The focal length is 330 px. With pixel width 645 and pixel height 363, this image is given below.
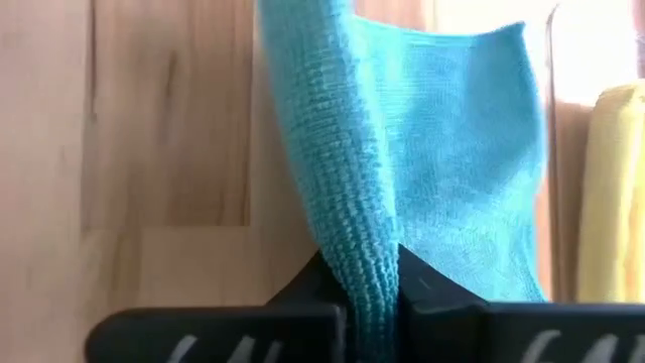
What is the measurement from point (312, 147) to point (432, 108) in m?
0.10

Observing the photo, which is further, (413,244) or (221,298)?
(413,244)

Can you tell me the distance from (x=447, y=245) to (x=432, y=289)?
94 millimetres

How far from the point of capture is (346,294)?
0.06 meters

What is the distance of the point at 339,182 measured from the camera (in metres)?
0.07

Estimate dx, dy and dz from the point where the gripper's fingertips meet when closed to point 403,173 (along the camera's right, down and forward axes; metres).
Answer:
(0.023, -0.022, 0.033)

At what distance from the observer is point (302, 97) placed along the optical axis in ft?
0.26

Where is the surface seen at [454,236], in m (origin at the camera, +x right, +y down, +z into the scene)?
(0.059, 0.025, 0.152)

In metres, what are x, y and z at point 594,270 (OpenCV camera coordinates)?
(0.175, 0.058, 0.211)

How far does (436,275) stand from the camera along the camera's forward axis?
0.07 m

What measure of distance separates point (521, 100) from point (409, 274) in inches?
5.89

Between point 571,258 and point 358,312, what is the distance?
21.4 cm

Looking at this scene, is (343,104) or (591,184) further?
(591,184)

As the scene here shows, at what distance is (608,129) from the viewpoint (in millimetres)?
214

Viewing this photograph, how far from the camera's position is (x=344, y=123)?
0.254 feet

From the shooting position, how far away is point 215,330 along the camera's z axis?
0.04m

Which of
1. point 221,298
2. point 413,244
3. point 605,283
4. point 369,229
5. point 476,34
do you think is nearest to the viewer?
point 369,229

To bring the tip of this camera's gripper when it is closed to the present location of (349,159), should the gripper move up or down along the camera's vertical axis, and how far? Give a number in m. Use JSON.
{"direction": "up", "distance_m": 0.024}

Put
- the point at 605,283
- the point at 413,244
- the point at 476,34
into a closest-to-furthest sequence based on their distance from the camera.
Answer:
the point at 413,244 → the point at 476,34 → the point at 605,283

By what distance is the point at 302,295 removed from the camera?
0.200ft

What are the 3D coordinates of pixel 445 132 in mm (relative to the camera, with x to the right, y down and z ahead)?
(57, -24, 155)

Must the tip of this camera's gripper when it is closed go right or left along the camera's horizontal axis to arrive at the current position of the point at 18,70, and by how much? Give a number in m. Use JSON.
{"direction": "left", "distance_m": 0.089}

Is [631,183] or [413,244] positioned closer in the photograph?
[413,244]

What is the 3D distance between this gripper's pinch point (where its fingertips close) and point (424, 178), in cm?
5.5

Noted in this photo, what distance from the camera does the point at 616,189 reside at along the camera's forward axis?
20.9cm

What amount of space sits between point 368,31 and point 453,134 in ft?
0.21
